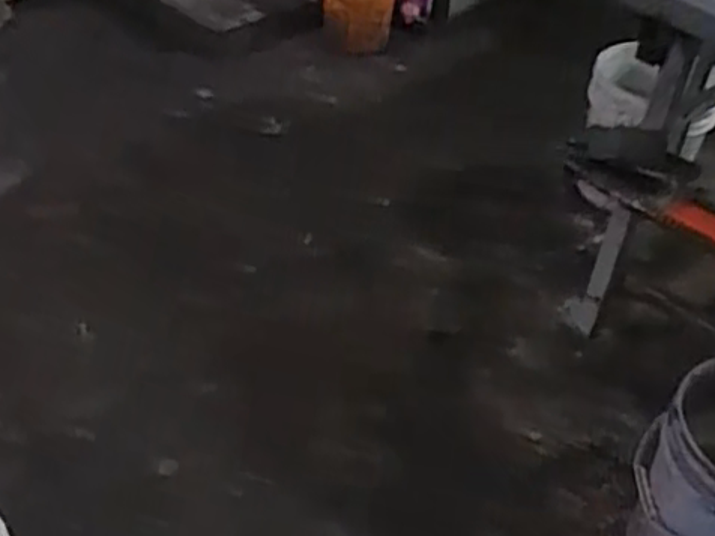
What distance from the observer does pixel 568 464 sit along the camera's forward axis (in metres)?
1.687

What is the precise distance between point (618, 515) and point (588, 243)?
34.73 inches

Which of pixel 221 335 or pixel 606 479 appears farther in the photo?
pixel 221 335

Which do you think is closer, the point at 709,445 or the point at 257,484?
the point at 709,445

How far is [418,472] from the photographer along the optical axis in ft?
5.434

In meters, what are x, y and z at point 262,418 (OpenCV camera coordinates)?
(-0.201, 0.317, 1.815)

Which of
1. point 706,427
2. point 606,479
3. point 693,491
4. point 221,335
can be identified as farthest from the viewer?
point 221,335

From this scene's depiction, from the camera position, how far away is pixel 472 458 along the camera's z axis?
66.98 inches

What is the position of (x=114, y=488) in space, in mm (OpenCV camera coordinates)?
(-464, 423, 1656)

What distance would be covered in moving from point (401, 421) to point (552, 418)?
333 mm

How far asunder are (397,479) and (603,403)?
0.475 m

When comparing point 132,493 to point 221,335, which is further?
point 221,335

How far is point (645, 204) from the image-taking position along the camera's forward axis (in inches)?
58.56

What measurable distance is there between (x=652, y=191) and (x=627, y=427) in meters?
0.546

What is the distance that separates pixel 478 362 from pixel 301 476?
1.573 ft

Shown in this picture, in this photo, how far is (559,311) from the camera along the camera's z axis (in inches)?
79.62

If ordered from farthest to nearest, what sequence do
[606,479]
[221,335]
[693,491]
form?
1. [221,335]
2. [606,479]
3. [693,491]

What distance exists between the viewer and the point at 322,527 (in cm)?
156.0

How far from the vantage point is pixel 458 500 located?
1.637m

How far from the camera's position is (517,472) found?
1692mm

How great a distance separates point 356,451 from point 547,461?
0.385 metres

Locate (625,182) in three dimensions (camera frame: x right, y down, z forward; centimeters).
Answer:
(45.9, -14.6, 146.7)

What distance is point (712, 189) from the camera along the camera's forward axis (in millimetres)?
2192
